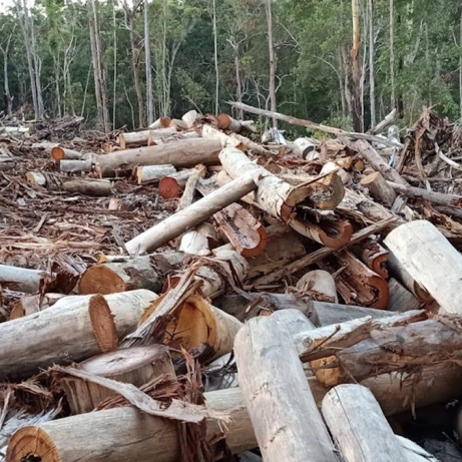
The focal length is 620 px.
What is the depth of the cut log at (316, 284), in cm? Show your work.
Opposite edges: (295, 287), (336, 287)
Real span ≈ 32.8 cm
Apparent span = 336 - 295 = 41 px
Distance from the camera = focal length × real span / apparent span = 620 × 32.8 / 41 = 496.0 cm
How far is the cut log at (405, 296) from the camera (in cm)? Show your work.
Opposite edges: (387, 304), (422, 304)
Real span ≈ 27.6 cm
Apparent span = 422 - 387 = 35 px
Distance from the camera = focal length × real span / apparent span = 620 × 27.6 / 35 = 488.9 cm
